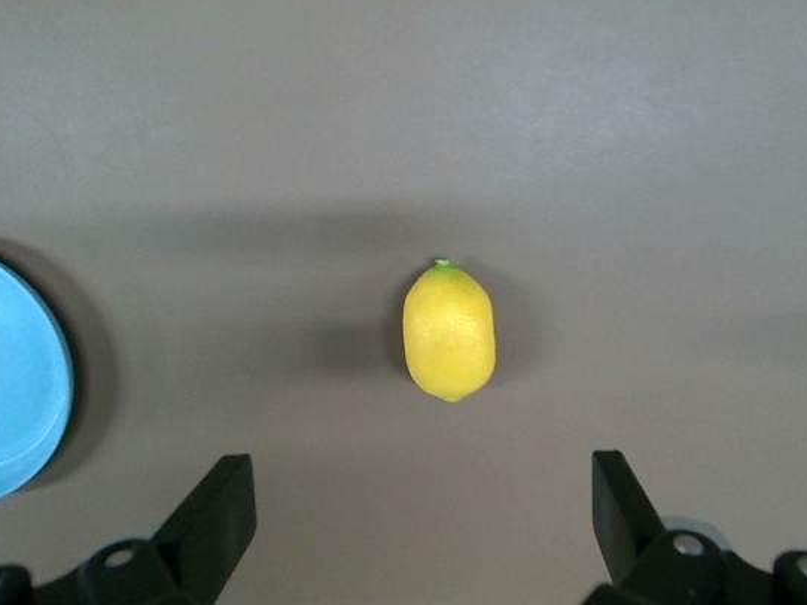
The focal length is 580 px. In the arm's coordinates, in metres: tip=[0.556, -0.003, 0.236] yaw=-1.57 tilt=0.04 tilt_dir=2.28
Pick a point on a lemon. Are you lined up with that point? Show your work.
Lemon: pixel (447, 313)
Where the gripper would land: (451, 305)
Error right in the image ~ -0.003 m
Error up in the image ~ -0.005 m
Image right, in the arm's axes = (cos(yaw), sin(yaw)) = (cos(-1.57), sin(-1.57)) = (0.001, -1.000)
Image up, in the arm's axes = (-sin(yaw), cos(yaw)) = (1.000, 0.001)
Move = error right * image right + error up * image up = -0.003 * (0.001, -1.000) + (-0.005) * (1.000, 0.001) = (-0.005, 0.003) m
New position = tip + move = (0.556, -0.003) + (-0.005, 0.003) = (0.551, 0.000) m
Length of the move = sqrt((-0.005)**2 + 0.003**2) = 0.006 m
Lined up (within 0.02 m)? 0.006 < 0.02, so yes
